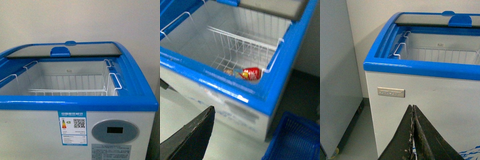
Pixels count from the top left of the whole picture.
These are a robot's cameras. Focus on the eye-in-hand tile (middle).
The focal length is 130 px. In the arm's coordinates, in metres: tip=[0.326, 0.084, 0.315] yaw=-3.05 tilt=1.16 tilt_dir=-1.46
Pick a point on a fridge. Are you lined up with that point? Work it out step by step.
Fridge: pixel (217, 83)
Where the gripper would land if it went straight down: (264, 150)
Offset right in the image ≈ -0.109 m
Offset up in the image ≈ 0.140 m
Image right, in the arm's axes = (cos(yaw), sin(yaw)) = (cos(-3.05), sin(-3.05)) = (-0.996, -0.091)
Image up, in the arm's axes = (-sin(yaw), cos(yaw)) = (0.091, -0.996)
Move = offset right × image right + offset up × image up = -0.109 × (-0.996, -0.091) + 0.140 × (0.091, -0.996) = (0.121, -0.130) m
Target = tip + move = (0.326, 0.084) + (0.121, -0.130) = (0.447, -0.046) m
Distance to move = √(0.121² + (-0.130)²) = 0.178 m
Lined up (within 0.02 m)? 0.178 ≥ 0.02, so no
